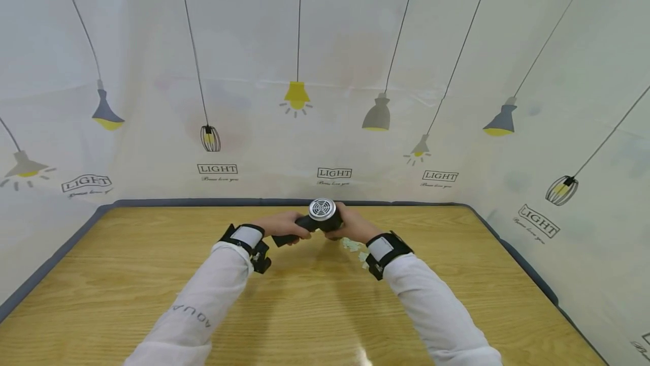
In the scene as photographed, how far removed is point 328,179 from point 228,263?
14.96 inches

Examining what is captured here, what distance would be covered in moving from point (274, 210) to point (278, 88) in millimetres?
357

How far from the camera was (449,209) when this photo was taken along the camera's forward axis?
0.743 m

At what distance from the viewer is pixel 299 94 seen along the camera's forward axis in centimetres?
52.8

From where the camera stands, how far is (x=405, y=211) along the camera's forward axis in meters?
0.731

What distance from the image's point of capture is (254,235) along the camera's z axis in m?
0.406

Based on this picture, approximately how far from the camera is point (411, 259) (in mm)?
384

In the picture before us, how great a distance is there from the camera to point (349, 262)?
22.31 inches

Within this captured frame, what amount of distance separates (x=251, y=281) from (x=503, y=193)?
63.1cm

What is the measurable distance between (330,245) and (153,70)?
534 mm

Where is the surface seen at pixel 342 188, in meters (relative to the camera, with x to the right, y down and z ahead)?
(0.049, 0.015, 0.700)

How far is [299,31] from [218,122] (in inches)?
10.28

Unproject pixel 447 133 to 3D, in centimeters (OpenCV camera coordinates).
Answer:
(29.1, -13.1, 60.1)

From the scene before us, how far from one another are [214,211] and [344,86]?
0.484m

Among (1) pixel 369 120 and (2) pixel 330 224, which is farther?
(1) pixel 369 120

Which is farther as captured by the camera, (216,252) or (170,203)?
(170,203)

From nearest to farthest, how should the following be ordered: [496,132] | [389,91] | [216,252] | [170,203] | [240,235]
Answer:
[216,252] → [240,235] → [389,91] → [496,132] → [170,203]

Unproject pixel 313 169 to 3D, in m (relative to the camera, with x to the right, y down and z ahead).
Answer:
(-0.029, -0.038, 0.653)

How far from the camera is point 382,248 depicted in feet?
1.342

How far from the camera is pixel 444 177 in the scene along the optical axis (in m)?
0.695

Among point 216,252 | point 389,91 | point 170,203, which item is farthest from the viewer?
point 170,203

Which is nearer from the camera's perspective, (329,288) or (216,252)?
(216,252)

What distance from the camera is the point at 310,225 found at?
505 millimetres
